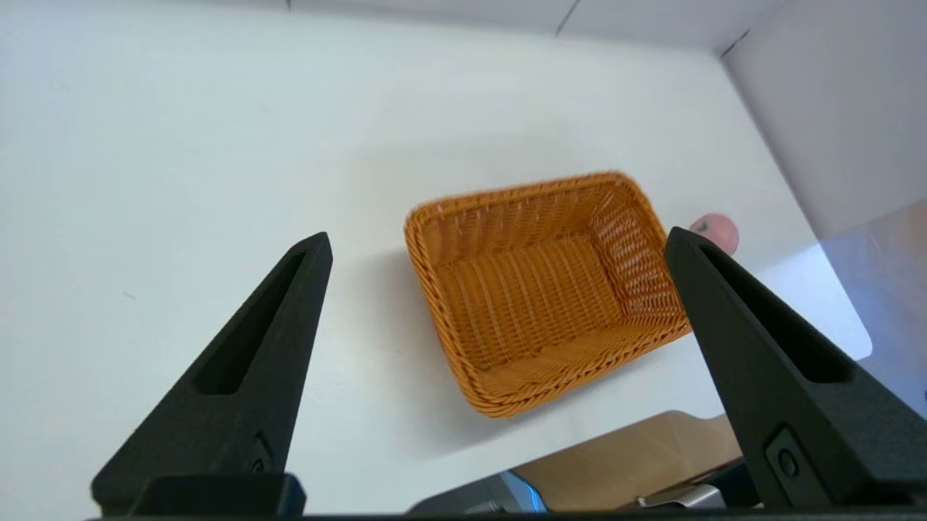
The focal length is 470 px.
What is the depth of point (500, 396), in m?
0.380
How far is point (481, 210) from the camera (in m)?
0.456
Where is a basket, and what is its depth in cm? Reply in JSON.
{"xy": [508, 194], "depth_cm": 46.7}
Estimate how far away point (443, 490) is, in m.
0.425
